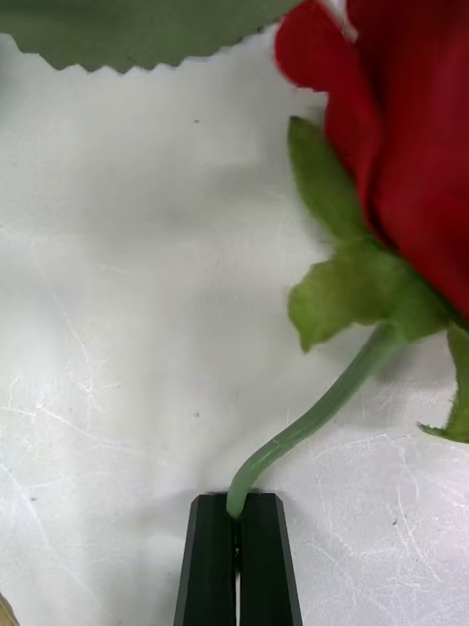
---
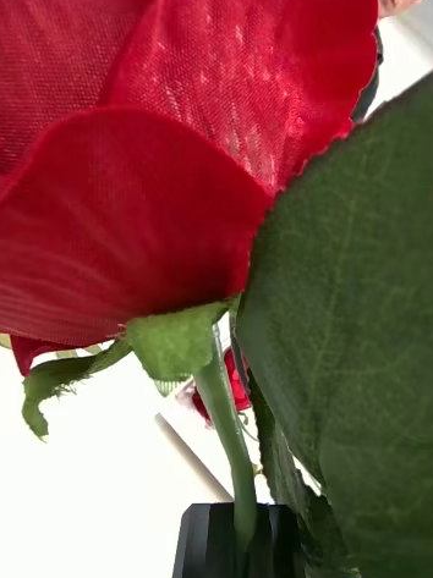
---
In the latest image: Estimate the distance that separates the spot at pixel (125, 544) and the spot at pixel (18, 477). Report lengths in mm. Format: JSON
{"estimate_mm": 117}
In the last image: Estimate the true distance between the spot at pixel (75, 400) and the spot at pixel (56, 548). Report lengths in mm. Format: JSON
{"estimate_mm": 162}
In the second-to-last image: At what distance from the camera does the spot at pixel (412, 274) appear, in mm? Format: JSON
{"estimate_mm": 79}
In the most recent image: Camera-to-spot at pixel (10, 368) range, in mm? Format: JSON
{"estimate_mm": 506}
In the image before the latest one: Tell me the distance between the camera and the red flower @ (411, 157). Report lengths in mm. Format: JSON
{"estimate_mm": 72}
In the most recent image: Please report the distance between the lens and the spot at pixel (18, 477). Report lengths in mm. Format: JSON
{"estimate_mm": 428}
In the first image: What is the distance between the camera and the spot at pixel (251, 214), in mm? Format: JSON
{"estimate_mm": 89}
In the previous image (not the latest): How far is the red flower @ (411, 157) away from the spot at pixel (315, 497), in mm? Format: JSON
{"estimate_mm": 83}
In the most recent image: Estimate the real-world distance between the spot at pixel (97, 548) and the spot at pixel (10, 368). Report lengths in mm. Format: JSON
{"estimate_mm": 197}
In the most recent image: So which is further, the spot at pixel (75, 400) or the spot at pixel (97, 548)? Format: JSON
{"estimate": "spot at pixel (75, 400)"}
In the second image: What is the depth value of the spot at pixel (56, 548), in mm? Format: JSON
{"estimate_mm": 406}
